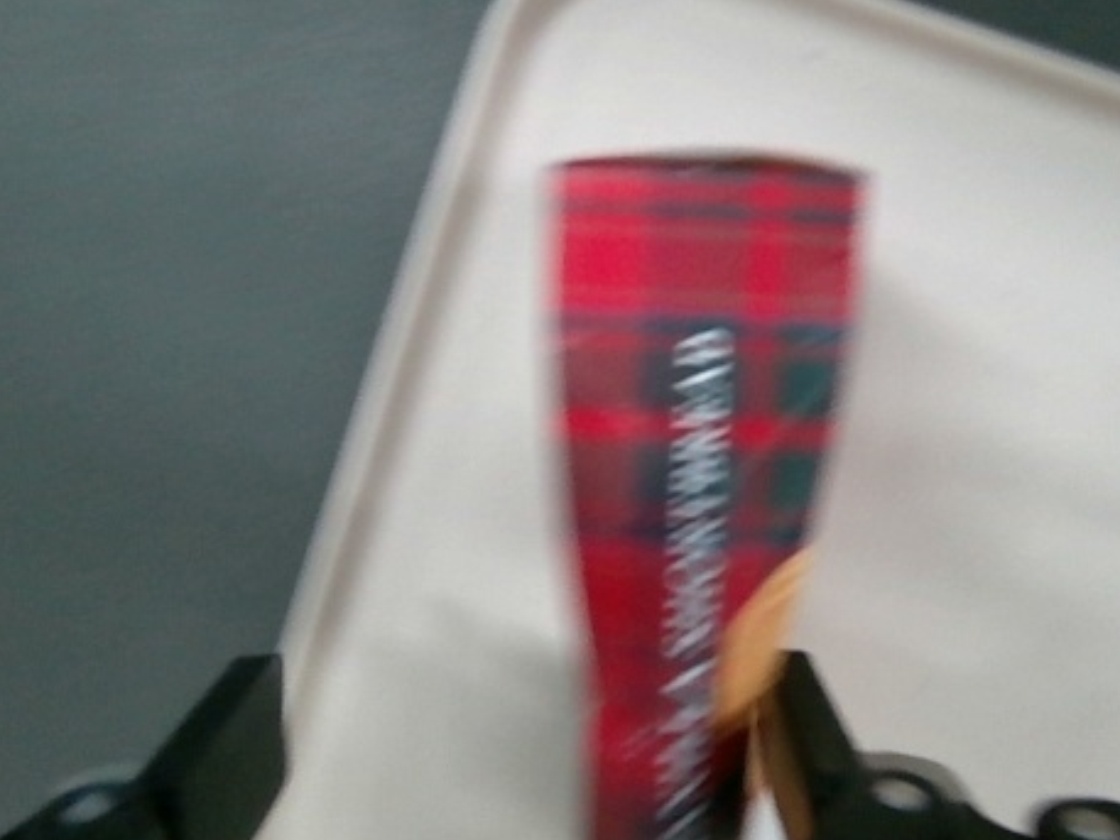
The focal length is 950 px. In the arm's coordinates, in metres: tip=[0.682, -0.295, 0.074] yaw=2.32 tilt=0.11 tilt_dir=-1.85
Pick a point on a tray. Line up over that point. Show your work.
Tray: pixel (1086, 584)
Spot straight below the gripper: (551, 554)
Offset right in the image ≈ 0.129 m
Offset up in the image ≈ -0.005 m
Image right, in the arm's axes = (cos(yaw), sin(yaw)) = (cos(2.32), sin(2.32)) = (-0.681, 0.732)
Image up, in the arm's axes = (-sin(yaw), cos(yaw)) = (-0.732, -0.681)
Move = offset right * image right + offset up * image up = 0.129 * (-0.681, 0.732) + (-0.005) * (-0.732, -0.681) = (-0.084, 0.098) m
Goal = tip + move = (0.682, -0.295) + (-0.084, 0.098) = (0.598, -0.197) m
Length of the move = sqrt((-0.084)^2 + 0.098^2) = 0.129 m
Lined up before the move (within 0.02 m)? 0.129 >= 0.02, so no
